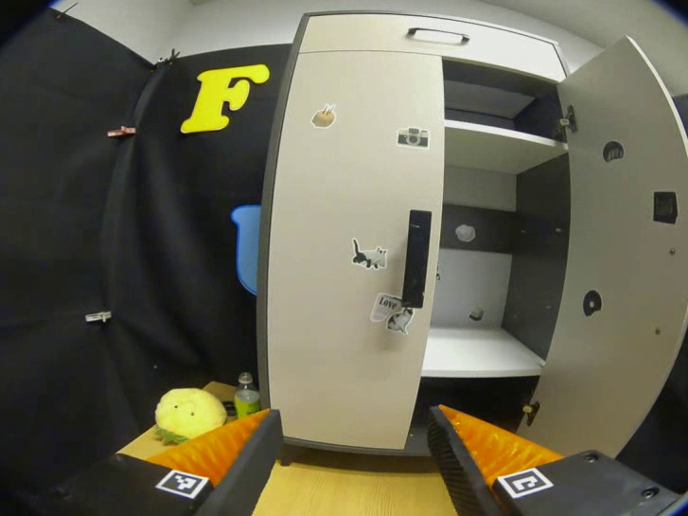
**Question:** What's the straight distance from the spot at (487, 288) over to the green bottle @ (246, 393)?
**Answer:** About 25.9 inches

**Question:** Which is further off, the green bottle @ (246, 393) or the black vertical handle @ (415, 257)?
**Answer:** The green bottle

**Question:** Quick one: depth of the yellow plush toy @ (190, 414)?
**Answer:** About 22.3 inches

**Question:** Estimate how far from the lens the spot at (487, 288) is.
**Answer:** About 27.9 inches

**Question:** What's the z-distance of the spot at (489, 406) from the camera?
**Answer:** About 22.2 inches

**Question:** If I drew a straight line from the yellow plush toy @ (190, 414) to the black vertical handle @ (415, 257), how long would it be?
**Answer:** About 25.6 inches

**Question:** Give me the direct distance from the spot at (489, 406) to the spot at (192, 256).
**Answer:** About 37.3 inches

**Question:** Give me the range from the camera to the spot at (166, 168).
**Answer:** About 33.0 inches

